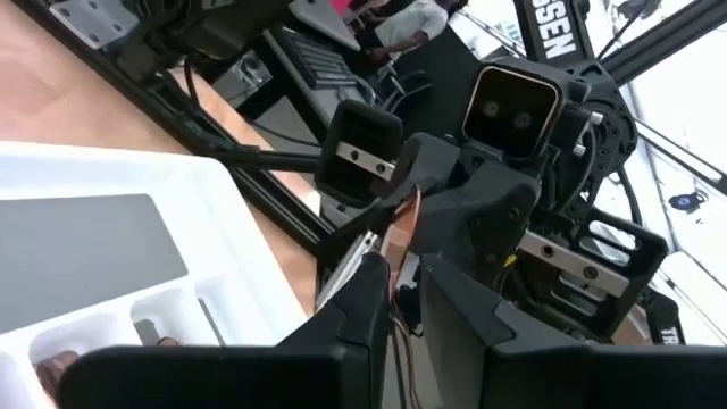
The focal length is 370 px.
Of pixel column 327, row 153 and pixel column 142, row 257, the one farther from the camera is pixel column 142, row 257.
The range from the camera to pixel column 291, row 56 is 83.2 centimeters.
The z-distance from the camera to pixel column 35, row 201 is 27.8 centimeters.
